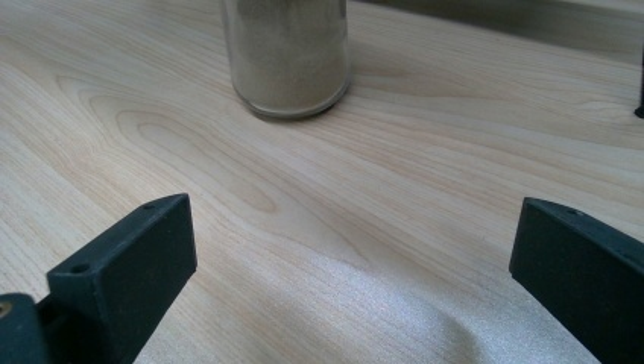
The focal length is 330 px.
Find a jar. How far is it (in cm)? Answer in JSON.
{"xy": [284, 34], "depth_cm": 12.8}
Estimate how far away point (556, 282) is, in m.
0.068
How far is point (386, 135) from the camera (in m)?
0.141
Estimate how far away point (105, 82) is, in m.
0.182
